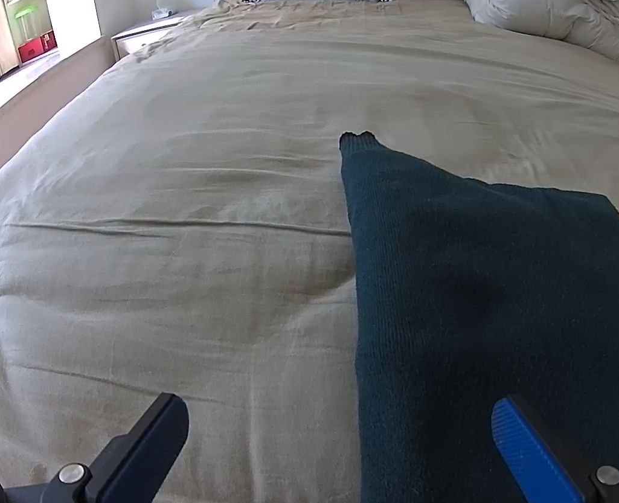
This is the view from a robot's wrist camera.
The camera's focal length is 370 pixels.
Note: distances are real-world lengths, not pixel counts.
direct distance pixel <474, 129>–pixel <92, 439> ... 536 mm
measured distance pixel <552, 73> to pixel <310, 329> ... 892 mm
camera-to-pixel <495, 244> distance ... 226 mm
